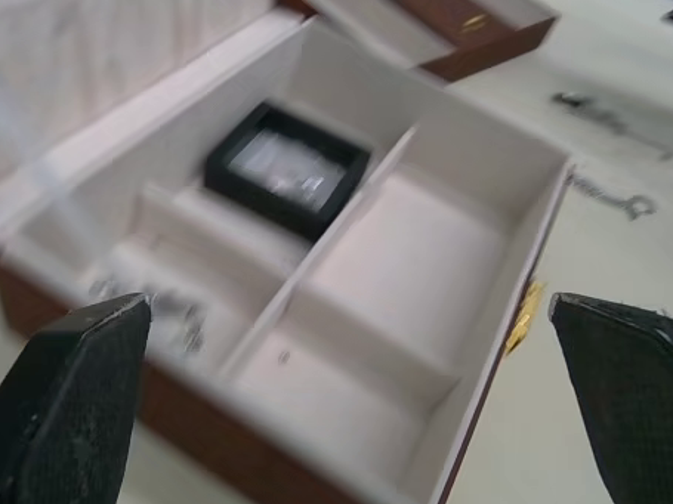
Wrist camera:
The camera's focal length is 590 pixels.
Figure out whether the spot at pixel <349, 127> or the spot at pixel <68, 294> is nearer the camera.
the spot at pixel <68, 294>

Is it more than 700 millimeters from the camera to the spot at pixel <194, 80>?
nope

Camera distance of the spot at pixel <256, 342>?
230 millimeters

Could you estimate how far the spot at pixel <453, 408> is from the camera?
208 millimeters

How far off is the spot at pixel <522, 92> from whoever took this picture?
457 millimeters

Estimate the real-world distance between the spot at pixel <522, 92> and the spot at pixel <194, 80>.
281 millimeters

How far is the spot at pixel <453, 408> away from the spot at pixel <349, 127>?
199 millimeters

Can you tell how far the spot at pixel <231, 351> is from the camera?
235 millimeters

